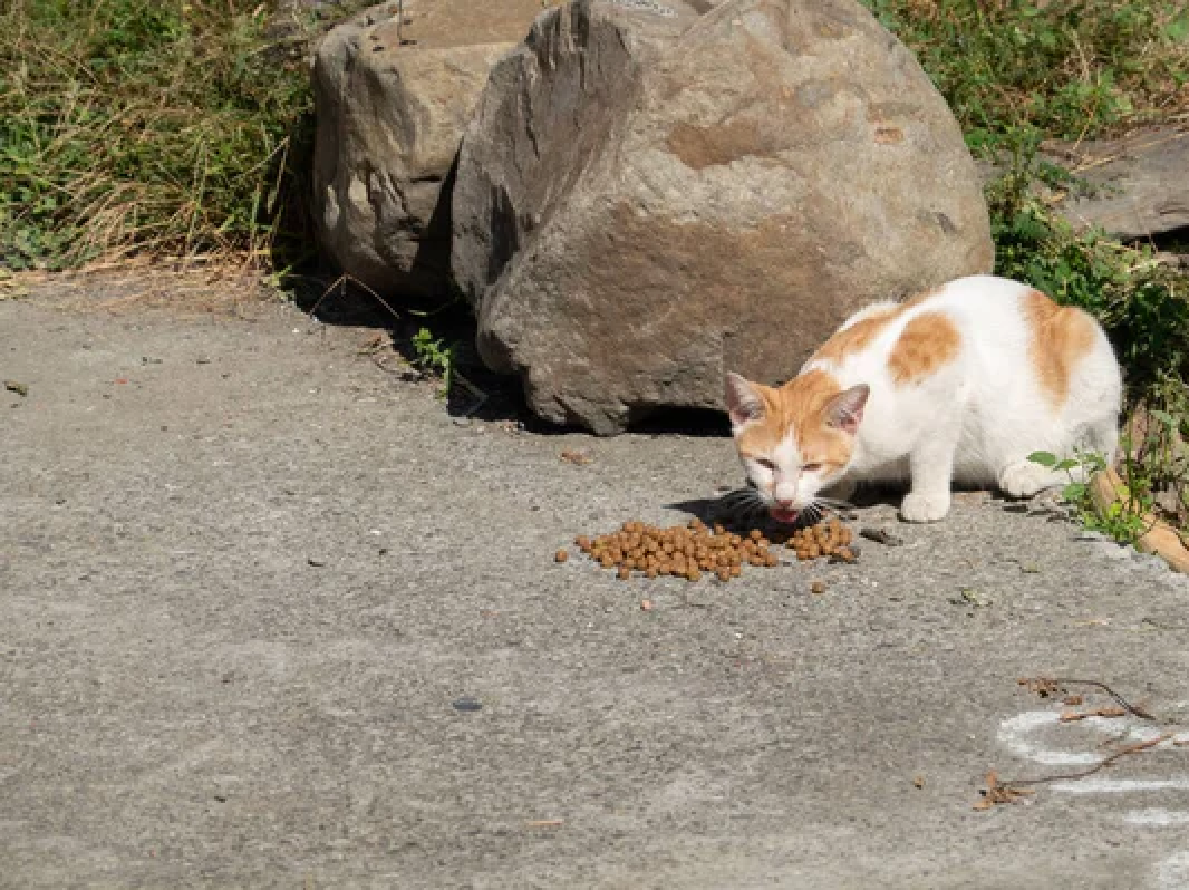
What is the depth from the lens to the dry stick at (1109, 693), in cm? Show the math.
Opposite edges: (1058, 677), (1157, 719)
Actual size across the line of sight ≈ 27.9 cm
Apparent size = √((1157 − 1058)² + (719 − 677)²) = 108 px
Focal length ≈ 1900 px
Depth = focal length × actual size / apparent size = 1900 × 27.9 / 108 = 490.8 cm
